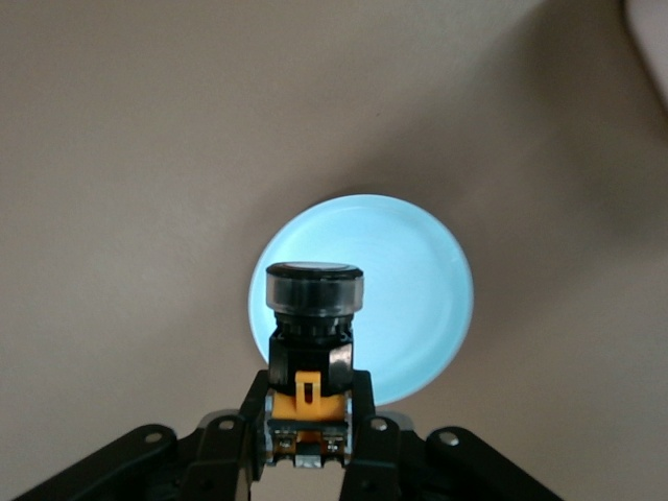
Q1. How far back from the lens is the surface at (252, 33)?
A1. 29.7cm.

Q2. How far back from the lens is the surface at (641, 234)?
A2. 36.7cm.

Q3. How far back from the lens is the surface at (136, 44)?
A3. 29.0cm.

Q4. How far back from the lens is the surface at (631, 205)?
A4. 36.0cm.

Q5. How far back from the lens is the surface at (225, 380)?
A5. 35.4cm.

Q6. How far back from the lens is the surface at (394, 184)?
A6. 33.2cm.

